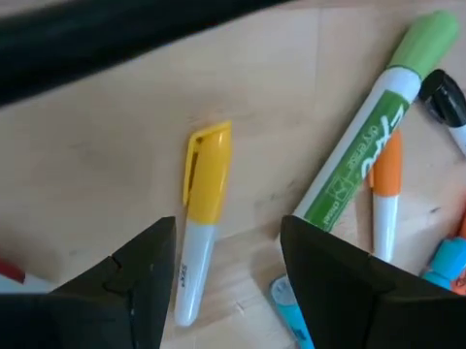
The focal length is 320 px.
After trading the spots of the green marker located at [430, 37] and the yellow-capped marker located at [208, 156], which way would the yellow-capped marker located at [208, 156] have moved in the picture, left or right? right
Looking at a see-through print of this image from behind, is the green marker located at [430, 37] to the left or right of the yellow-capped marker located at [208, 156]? left
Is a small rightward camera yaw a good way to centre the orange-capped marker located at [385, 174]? yes
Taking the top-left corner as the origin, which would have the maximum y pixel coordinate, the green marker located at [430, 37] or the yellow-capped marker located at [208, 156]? the yellow-capped marker
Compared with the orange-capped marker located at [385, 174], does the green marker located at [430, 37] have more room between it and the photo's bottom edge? yes
